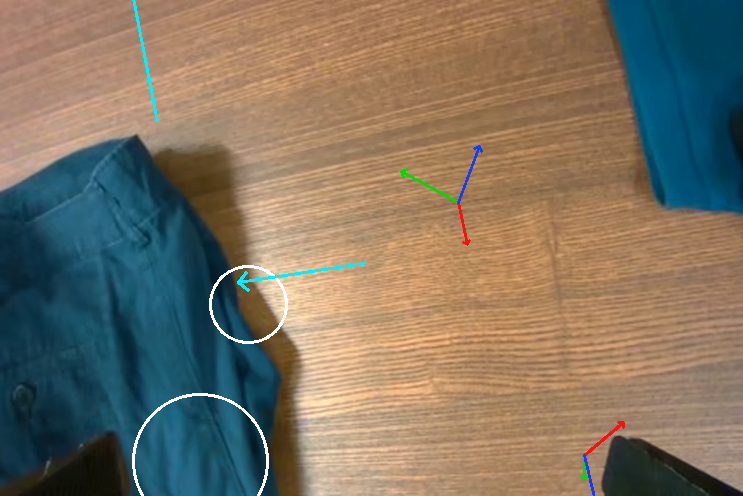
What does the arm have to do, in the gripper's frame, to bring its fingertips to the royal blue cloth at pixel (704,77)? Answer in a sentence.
Move 16.8 centimetres right, 5.8 centimetres up and 20.4 centimetres forward.
